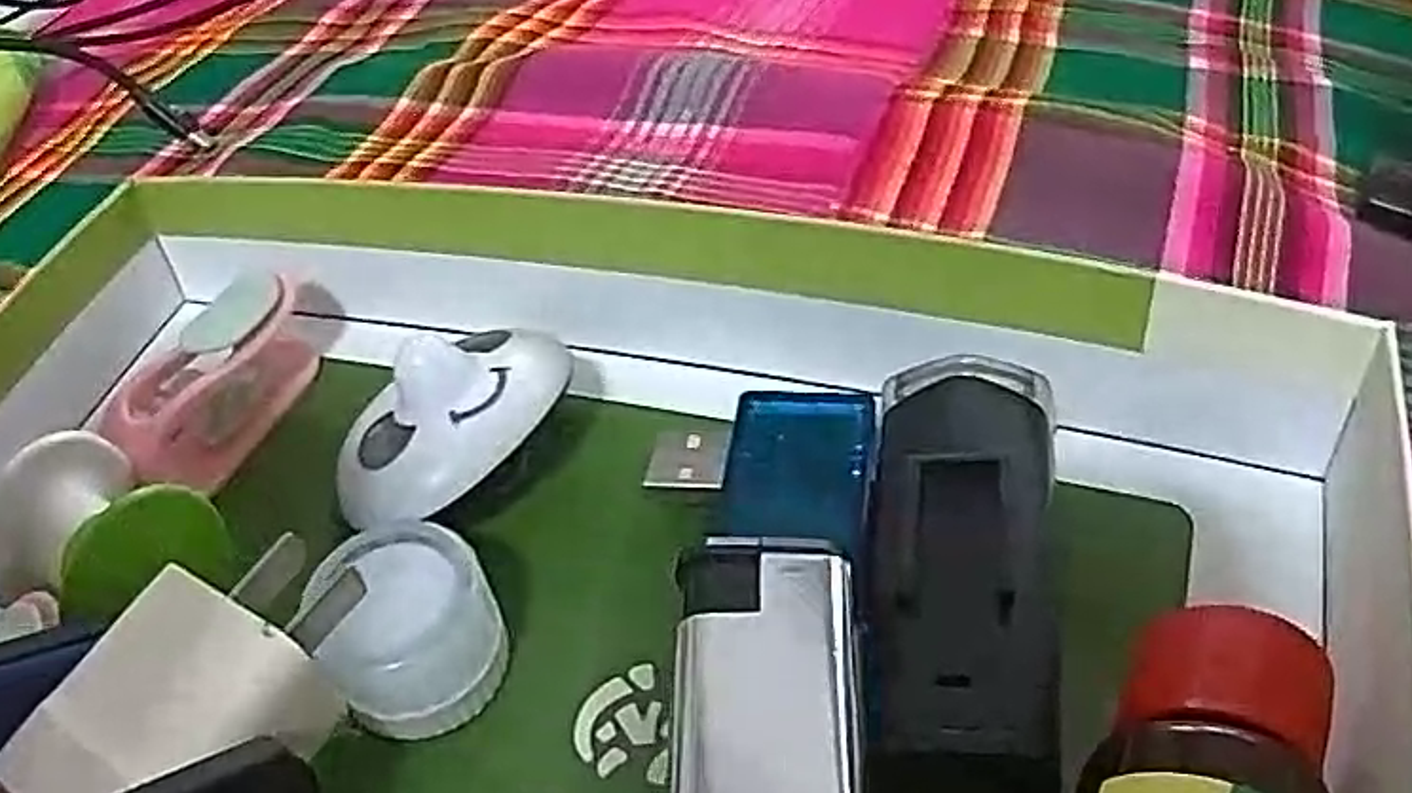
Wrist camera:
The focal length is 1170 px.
Pushing the white rounded gadget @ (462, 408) from its right side in the image, would it travel toward the edge or the middle of the photo? Return JSON. -> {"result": "the edge"}
To shove the white rounded gadget toward the middle of the image, which side of it do you press on, left or right? Return JSON. -> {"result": "left"}
